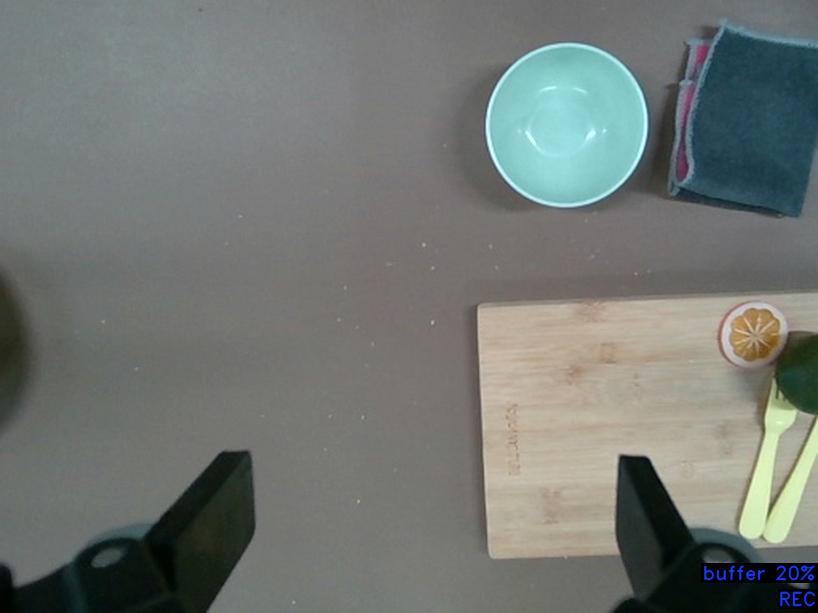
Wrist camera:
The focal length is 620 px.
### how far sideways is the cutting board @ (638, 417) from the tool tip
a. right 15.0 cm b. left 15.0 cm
a. right 15.0 cm

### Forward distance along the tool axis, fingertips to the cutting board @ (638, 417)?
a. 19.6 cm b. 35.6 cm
b. 35.6 cm

